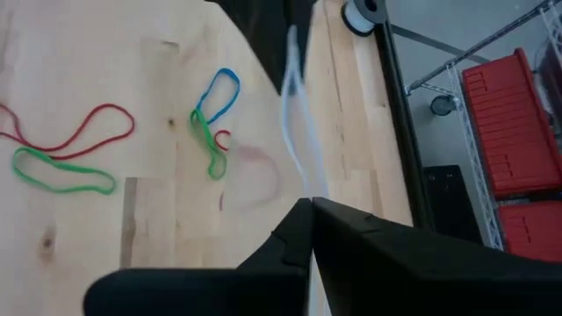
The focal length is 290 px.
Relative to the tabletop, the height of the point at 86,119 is 0 millimeters.
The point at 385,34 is 19 millimeters above the tabletop.
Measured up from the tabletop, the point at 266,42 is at 187 millimeters.
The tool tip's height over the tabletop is 193 millimeters.
